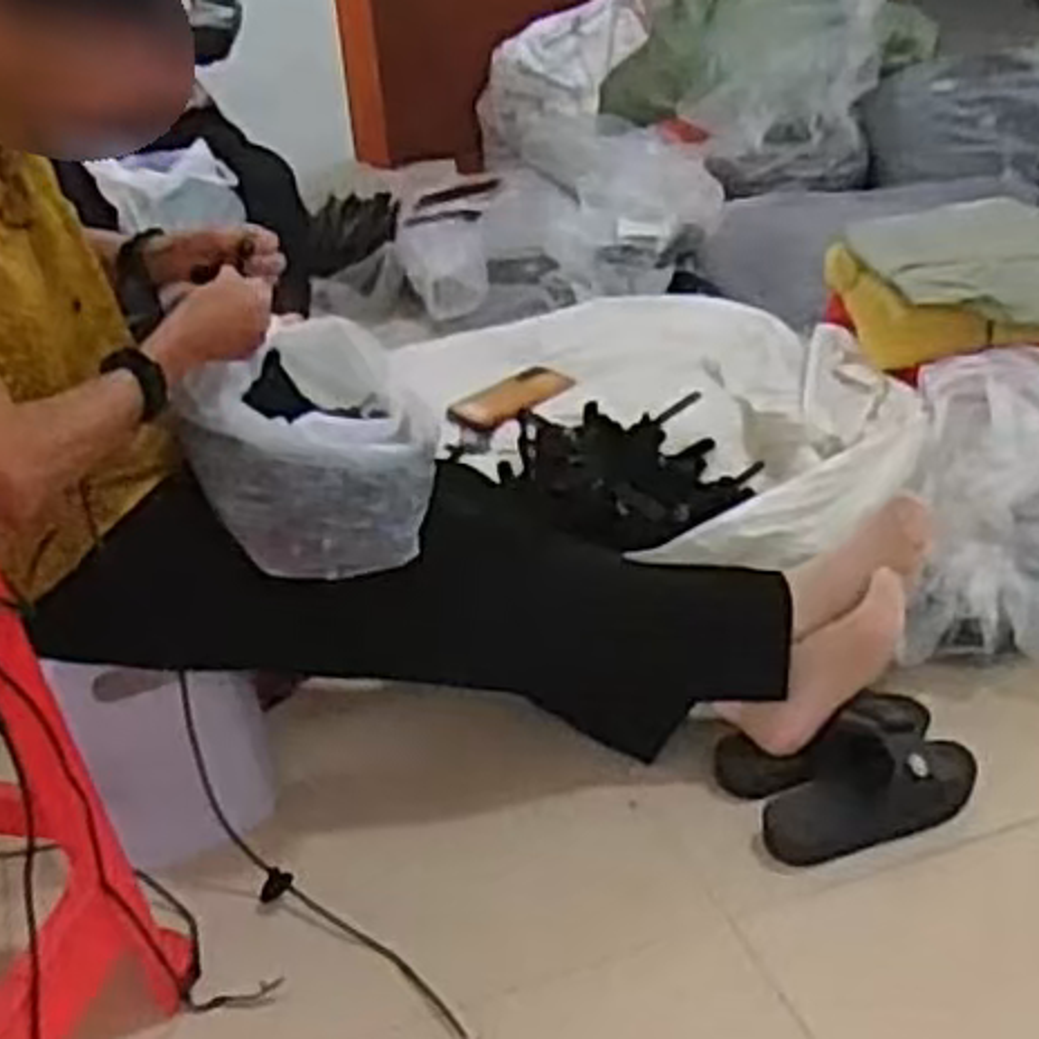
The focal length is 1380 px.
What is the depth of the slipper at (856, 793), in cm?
124.2
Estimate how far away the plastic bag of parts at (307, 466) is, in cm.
122.8
